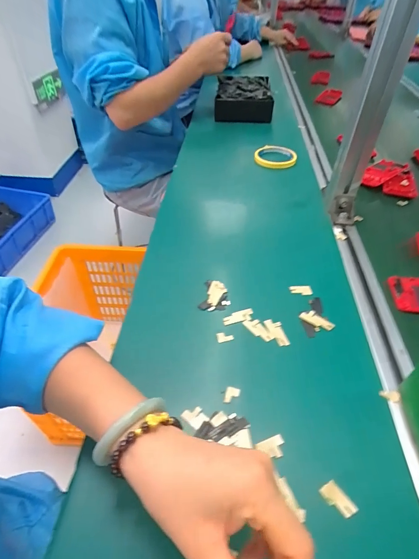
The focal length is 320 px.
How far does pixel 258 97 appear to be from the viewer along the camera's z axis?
836 millimetres

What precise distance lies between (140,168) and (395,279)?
0.822m

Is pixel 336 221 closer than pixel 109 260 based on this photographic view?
Yes

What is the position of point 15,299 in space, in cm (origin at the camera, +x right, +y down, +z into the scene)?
(-18.2, 1.8, 30.5)

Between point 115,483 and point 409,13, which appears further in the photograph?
point 409,13

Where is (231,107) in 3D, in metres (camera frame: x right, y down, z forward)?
(0.058, -0.466, 0.876)

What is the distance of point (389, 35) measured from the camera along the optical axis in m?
0.394

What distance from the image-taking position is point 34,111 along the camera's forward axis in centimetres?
165.6

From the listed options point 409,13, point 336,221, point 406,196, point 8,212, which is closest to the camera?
point 409,13

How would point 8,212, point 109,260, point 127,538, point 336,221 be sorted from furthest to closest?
point 8,212, point 109,260, point 336,221, point 127,538

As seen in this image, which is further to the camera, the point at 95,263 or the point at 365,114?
the point at 95,263

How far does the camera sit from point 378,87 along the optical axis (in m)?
0.438

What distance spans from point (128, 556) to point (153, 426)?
0.172 metres

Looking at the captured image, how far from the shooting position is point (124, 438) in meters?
0.217

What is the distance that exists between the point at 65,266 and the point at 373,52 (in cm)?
96.2

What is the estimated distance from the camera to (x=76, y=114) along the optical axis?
0.926 m

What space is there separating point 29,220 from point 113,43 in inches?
41.77

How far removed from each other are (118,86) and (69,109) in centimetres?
131.5

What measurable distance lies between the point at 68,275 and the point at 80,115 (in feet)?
1.603

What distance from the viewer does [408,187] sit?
62.9cm

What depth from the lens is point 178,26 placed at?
47.87 inches

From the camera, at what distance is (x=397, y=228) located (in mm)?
631

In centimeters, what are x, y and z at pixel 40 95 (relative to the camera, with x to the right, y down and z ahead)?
(-92.3, -100.3, 176.9)
